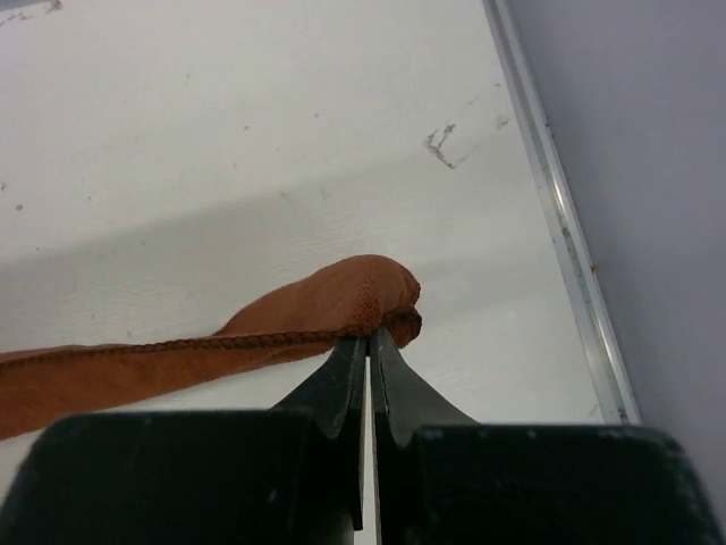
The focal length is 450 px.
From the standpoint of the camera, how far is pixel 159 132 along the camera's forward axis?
0.466 m

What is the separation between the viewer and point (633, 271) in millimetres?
457

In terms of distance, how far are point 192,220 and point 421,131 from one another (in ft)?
0.853

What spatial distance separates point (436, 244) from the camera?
1.555 feet

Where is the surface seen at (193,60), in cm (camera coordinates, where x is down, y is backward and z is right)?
(-23.3, -47.0, -19.0)

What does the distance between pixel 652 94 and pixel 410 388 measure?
0.400 m

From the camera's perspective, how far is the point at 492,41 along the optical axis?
1.598ft

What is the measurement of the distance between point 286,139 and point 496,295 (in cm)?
27.8

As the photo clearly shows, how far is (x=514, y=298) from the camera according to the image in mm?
475

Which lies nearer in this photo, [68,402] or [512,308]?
[68,402]

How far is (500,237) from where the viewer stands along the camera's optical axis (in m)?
0.477

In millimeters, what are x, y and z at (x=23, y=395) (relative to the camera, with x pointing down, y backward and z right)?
(51, -192, -152)

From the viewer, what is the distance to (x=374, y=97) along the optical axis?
47.8 cm

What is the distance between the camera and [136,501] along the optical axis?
0.030 metres

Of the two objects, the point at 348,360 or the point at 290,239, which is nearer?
the point at 348,360

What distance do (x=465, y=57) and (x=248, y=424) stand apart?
1.736ft

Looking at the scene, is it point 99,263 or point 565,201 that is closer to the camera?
point 99,263

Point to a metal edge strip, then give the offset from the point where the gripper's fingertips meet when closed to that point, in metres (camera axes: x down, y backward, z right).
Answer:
(563, 215), offset (-0.091, -0.353, 0.217)
